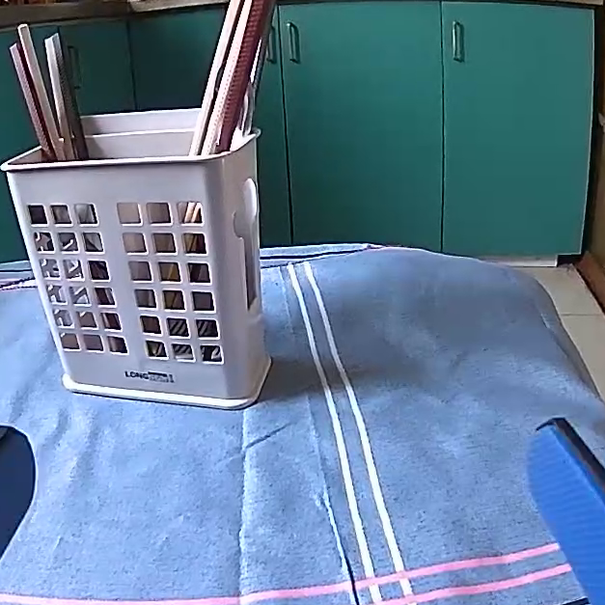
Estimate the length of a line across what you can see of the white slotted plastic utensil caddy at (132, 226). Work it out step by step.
Actual span ~ 18.3 cm
Endpoints: (126, 113), (143, 398)
Span in the image = sqrt((143 - 126)**2 + (398 - 113)**2) = 286 px
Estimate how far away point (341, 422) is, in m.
0.33
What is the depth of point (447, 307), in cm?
42.9
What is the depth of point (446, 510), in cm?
26.2
